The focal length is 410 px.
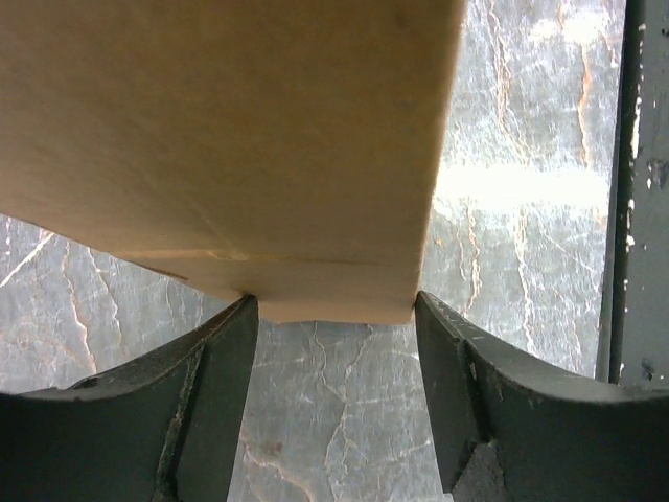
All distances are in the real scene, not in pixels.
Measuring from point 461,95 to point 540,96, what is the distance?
0.138ft

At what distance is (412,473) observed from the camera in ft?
0.685

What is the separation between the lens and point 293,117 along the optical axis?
0.055 metres

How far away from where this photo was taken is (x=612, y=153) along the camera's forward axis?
21.3 centimetres

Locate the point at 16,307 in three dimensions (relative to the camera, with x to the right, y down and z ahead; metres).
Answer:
(-0.189, 0.032, 0.236)

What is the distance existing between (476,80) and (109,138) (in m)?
0.208

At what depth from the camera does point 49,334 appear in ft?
0.764

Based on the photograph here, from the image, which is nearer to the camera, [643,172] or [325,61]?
[325,61]

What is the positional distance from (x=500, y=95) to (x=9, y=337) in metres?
0.309

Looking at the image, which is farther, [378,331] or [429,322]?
[378,331]

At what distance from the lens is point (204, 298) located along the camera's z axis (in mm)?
227

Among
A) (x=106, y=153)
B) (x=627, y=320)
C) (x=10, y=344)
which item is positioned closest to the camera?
(x=106, y=153)

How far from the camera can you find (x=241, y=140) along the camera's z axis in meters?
0.061

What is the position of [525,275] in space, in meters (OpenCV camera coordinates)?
(0.096, 0.012, 0.212)

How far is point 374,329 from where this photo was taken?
0.710 feet

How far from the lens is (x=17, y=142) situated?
0.217 feet

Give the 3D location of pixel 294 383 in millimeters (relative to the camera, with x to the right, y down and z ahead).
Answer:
(-25, 70, 218)

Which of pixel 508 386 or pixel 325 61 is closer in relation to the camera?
pixel 325 61

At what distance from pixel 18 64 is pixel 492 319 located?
208 mm

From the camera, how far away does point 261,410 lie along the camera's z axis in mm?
218

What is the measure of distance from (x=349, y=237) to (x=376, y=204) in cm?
1.8

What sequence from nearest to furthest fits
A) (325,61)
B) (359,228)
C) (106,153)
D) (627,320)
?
(325,61), (106,153), (359,228), (627,320)

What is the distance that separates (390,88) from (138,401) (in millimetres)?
74
